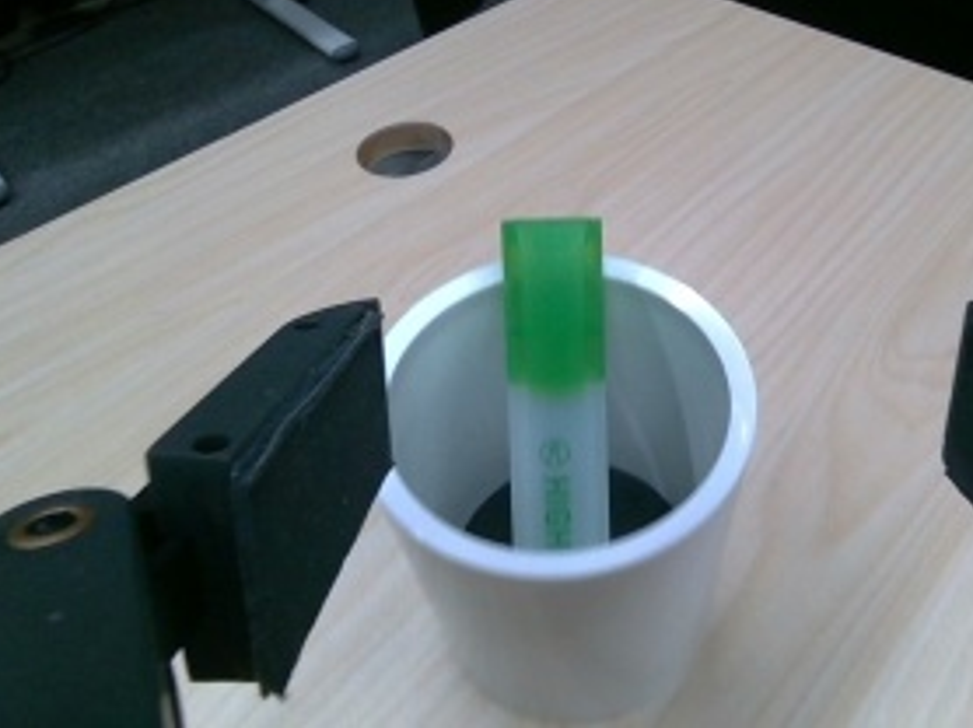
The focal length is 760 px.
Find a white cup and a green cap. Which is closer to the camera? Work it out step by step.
White cup: pixel (579, 635), depth ≈ 15.7 cm
Green cap: pixel (554, 302), depth ≈ 17.8 cm
Depths: 15.7 < 17.8
Closer to the camera: white cup
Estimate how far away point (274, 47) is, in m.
1.706
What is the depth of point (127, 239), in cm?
34.8
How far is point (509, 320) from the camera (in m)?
0.181
